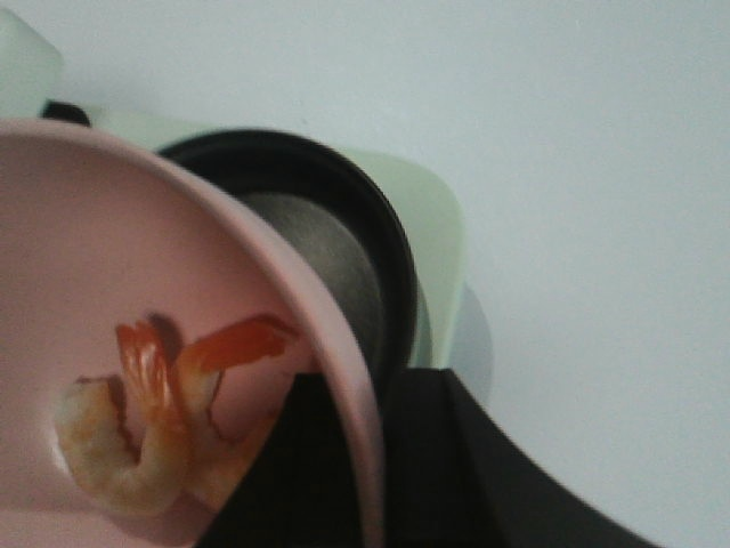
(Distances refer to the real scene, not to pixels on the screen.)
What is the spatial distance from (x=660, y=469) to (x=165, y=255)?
232 millimetres

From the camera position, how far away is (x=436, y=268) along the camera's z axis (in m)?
0.239

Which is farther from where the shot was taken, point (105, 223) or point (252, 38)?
point (252, 38)

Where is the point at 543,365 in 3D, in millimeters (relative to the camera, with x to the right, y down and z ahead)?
(89, 51, 276)

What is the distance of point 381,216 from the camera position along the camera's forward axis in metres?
0.231

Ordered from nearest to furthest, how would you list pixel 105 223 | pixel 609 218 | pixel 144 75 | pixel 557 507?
1. pixel 557 507
2. pixel 105 223
3. pixel 609 218
4. pixel 144 75

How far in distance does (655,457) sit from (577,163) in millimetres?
157

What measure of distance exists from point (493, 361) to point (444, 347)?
0.063 meters

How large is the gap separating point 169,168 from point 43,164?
39 mm

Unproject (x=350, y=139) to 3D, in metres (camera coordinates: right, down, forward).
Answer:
(-0.007, -0.074, 0.345)

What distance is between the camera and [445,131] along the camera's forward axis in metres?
0.339

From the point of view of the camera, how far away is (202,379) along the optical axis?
0.467 ft

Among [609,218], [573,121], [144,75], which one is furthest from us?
[144,75]

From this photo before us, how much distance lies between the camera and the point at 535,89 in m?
0.342

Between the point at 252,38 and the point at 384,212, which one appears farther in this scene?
the point at 252,38

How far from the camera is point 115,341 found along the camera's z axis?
0.149 meters

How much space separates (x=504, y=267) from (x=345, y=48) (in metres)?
0.185

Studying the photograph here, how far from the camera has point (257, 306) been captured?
137 millimetres

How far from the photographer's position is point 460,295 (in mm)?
238

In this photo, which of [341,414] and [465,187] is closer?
[341,414]

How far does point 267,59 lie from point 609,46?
0.217 meters

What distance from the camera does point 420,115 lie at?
34.5 cm

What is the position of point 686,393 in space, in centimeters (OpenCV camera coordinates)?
(14.9, 6.1, 26.1)
